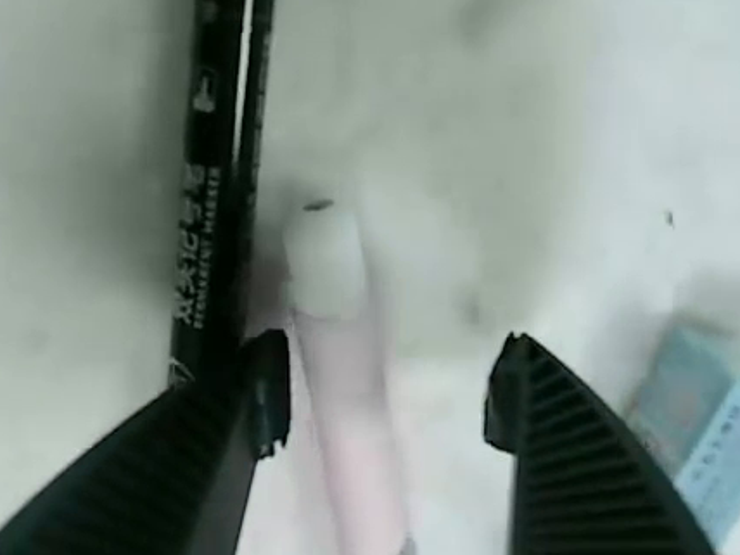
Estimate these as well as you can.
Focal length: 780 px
As seen in the photo, which lies farther from the camera: the spot at pixel (51,199) or the spot at pixel (654,255)?
Answer: The spot at pixel (654,255).
Please estimate how far the spot at pixel (128,481) lies from the spot at pixel (654,255). (in cm) Don't use digits.
Answer: Nine centimetres.
Does the camera see the spot at pixel (97,391) from a shorter distance than the spot at pixel (128,481)? (yes/no)
Answer: No.
Which of the spot at pixel (474,457) and the spot at pixel (70,222) is at the greater distance from the camera?
Answer: The spot at pixel (474,457).
What's the depth to the spot at pixel (66,419), in cm? Don't use digits.
Answer: Thirteen centimetres.
How far do you reckon the spot at pixel (70,222) is from the spot at pixel (97,391), in cm? Don't use digits.
Answer: Three centimetres.
How far is it from the spot at pixel (66,419) over to the spot at pixel (51,199), in cm? Don't use digits.
Answer: Four centimetres.
